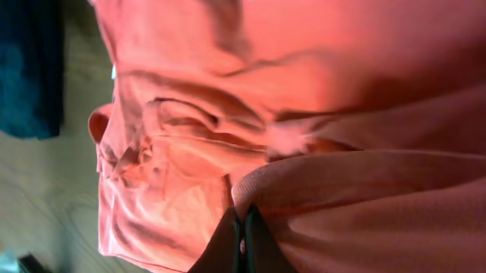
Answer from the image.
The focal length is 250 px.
### What's the hand-relative offset to the red garment @ column 260, row 82 in cm? Digits only. Positive means right and up and forward.
1.3, 3.5, 9.5

